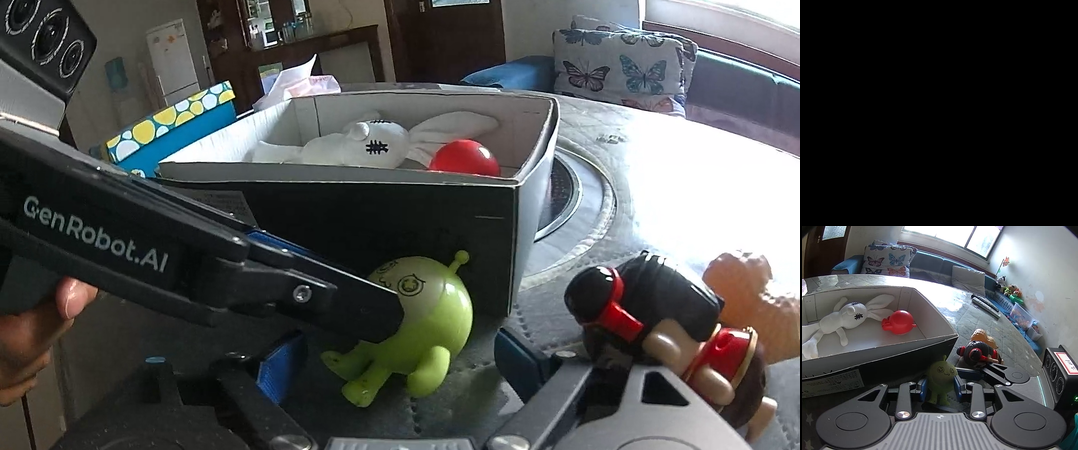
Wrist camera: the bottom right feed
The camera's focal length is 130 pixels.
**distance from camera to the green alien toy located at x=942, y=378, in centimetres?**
16.1 centimetres

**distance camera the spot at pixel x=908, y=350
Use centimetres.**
14.2 centimetres

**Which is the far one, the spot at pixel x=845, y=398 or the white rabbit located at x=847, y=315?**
the white rabbit located at x=847, y=315

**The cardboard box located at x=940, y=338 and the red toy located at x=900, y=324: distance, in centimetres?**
8.9 centimetres

